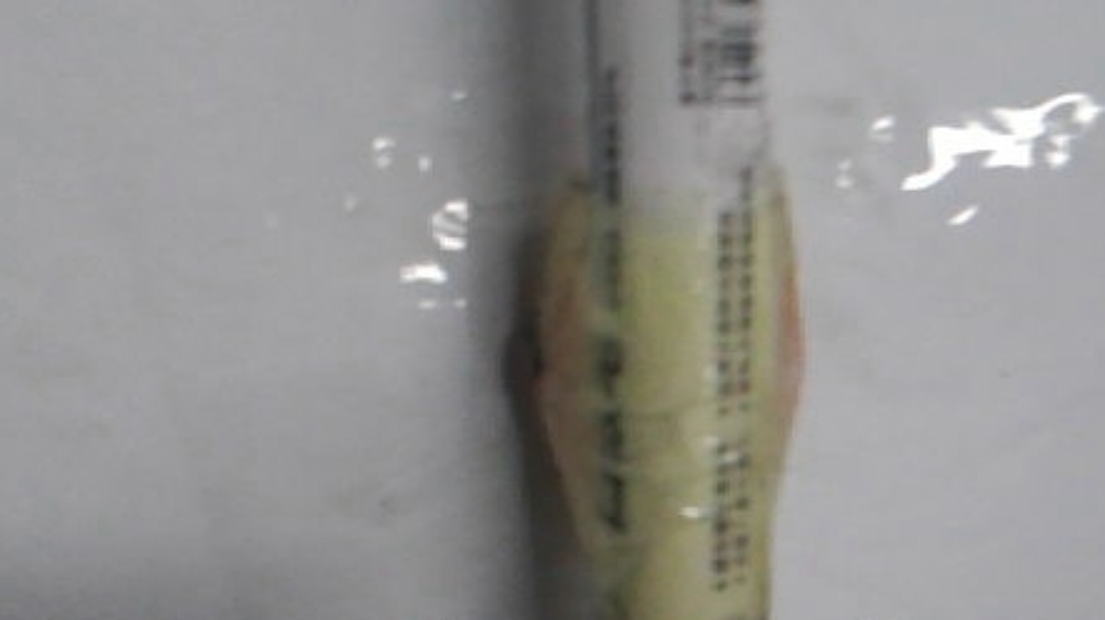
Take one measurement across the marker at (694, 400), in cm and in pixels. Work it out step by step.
Real size ≈ 2.8 cm
Edge pixels: (541, 400), (796, 400)
Apparent size = 796 - 541 = 255 px
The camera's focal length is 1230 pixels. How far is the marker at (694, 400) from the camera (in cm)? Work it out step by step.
Distance = focal length × real size / apparent size = 1230 × 2.8 / 255 = 13.5 cm
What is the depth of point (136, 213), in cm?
12.1
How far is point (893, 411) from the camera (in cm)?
16.5
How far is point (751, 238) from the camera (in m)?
0.122
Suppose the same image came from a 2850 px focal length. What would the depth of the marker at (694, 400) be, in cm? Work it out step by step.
Distance = focal length × real size / apparent size = 2850 × 2.8 / 255 = 31.3 cm
